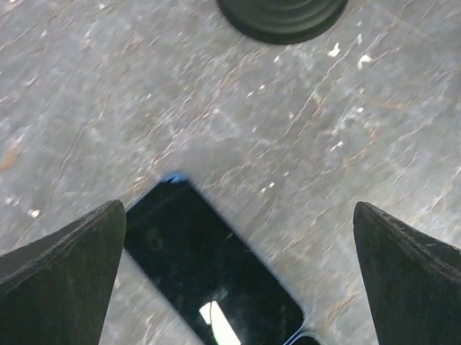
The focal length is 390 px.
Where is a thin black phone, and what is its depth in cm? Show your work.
Position in the image: (217, 284)
Edges: (181, 317), (254, 254)
Apparent size = √((254 − 181)² + (317 − 254)²) = 96 px
True size ≈ 6.9 cm
Distance = focal length × true size ÷ apparent size = 390 × 6.9 ÷ 96 = 28.0 cm
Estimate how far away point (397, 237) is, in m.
0.106
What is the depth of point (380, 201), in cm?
28.9
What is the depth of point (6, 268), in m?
0.085
